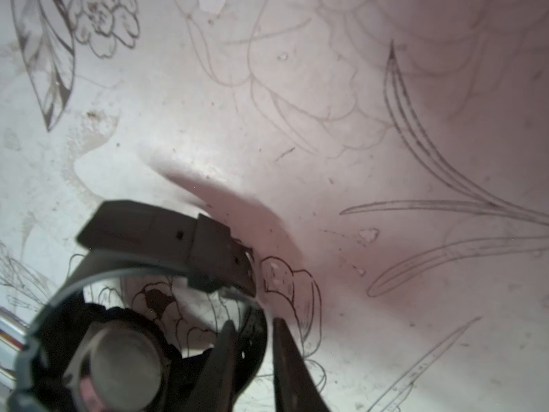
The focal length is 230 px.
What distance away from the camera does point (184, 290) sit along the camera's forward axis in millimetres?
101

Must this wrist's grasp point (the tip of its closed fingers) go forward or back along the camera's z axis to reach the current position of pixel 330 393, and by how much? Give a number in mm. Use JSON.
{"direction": "forward", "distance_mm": 18}

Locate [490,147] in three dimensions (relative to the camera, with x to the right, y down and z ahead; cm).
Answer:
(6.4, -1.6, 7.5)

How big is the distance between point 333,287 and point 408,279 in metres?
0.027

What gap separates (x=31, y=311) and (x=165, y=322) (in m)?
0.082

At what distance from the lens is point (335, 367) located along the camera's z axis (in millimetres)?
108

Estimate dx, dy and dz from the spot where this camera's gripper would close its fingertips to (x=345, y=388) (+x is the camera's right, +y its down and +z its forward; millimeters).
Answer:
(41, 29, 16)

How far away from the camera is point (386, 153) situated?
0.077 meters

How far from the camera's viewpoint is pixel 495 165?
0.251 feet

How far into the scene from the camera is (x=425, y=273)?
90 mm

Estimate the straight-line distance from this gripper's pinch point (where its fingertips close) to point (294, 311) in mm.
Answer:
19

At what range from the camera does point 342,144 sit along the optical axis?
0.077 m

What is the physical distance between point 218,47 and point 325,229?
67 mm

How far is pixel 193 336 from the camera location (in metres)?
0.110

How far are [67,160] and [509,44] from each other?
0.487 feet

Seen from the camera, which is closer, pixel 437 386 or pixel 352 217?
pixel 352 217

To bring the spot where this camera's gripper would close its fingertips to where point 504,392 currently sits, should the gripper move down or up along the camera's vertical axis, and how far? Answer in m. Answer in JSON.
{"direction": "down", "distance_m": 0.021}

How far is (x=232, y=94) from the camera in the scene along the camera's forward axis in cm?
7.4

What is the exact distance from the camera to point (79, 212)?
3.65 inches

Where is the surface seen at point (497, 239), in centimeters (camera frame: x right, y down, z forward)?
(7.3, 1.0, 8.4)

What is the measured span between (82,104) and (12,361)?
6.49 inches

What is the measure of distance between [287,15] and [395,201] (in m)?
0.064

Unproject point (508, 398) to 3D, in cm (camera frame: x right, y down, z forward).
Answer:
(9.5, 7.3, 10.5)

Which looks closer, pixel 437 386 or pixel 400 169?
pixel 400 169

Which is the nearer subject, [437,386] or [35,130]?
[35,130]
